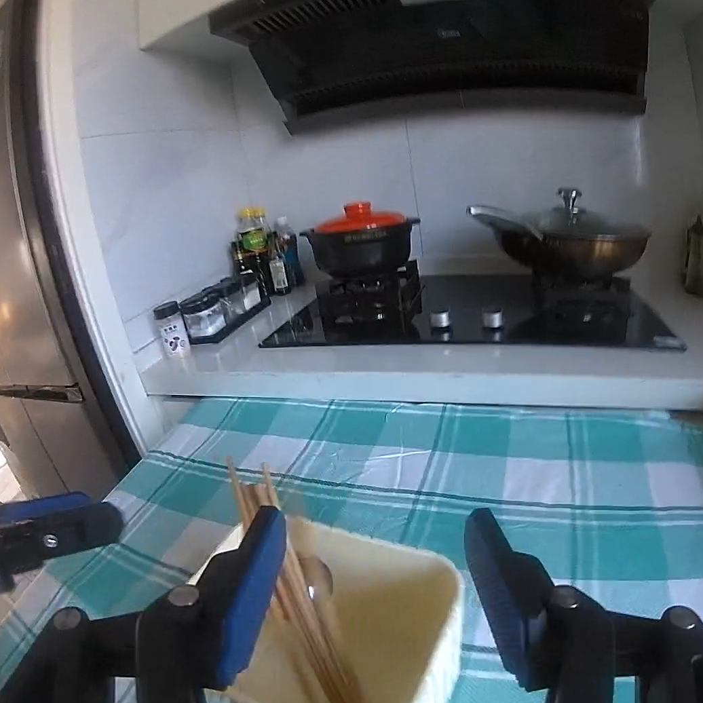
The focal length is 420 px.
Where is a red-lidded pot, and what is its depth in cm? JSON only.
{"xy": [363, 244], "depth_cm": 76.0}
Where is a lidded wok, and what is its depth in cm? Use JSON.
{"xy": [570, 241], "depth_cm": 58.7}
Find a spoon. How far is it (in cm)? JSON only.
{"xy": [320, 580], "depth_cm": 27.4}
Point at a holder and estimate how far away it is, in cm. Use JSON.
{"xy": [434, 655], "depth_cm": 17.7}
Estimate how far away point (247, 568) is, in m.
0.094
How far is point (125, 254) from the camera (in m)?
0.689
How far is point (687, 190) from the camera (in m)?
0.730
